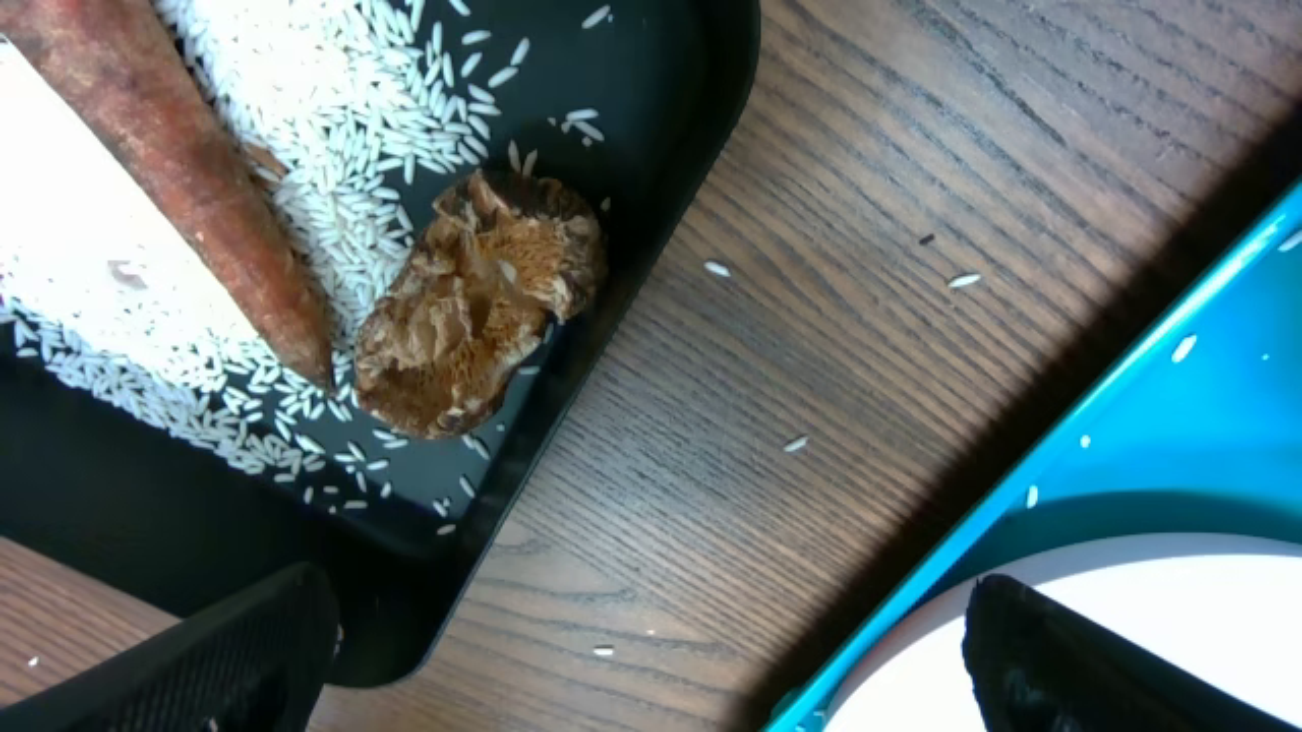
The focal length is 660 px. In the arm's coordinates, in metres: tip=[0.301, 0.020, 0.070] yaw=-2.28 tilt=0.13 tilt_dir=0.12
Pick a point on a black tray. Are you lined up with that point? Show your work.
Black tray: pixel (129, 505)
Where the gripper would land: (679, 389)
Offset right in the image ≈ -0.143 m
Offset up in the image ≈ -0.031 m
Image right, in the arm's axes = (cos(yaw), sin(yaw)) = (cos(-2.28), sin(-2.28)) = (-0.651, -0.759)
Image up, in the arm's axes = (-sin(yaw), cos(yaw)) = (0.759, -0.651)
Move = offset right · image right + offset up · image up = -0.143 · (-0.651, -0.759) + (-0.031) · (0.759, -0.651) = (0.070, 0.129) m
Target = tip + move = (0.301, 0.020) + (0.070, 0.129) = (0.371, 0.149) m
Length of the move = √(0.070² + 0.129²) = 0.147 m
Lined up (within 0.02 m)? 0.147 ≥ 0.02, so no
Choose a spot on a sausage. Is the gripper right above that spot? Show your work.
Sausage: pixel (96, 47)
Where the gripper would land: (679, 389)
Offset right in the image ≈ -0.113 m
Offset up in the image ≈ 0.078 m
Image right, in the arm's axes = (cos(yaw), sin(yaw)) = (cos(-2.28), sin(-2.28)) = (-0.651, -0.759)
Image up, in the arm's axes = (-sin(yaw), cos(yaw)) = (0.759, -0.651)
Move = offset right · image right + offset up · image up = -0.113 · (-0.651, -0.759) + 0.078 · (0.759, -0.651) = (0.133, 0.035) m
Target = tip + move = (0.301, 0.020) + (0.133, 0.035) = (0.434, 0.055) m
Length of the move = √(0.133² + 0.035²) = 0.138 m
Lined up (within 0.02 m)? 0.138 ≥ 0.02, so no
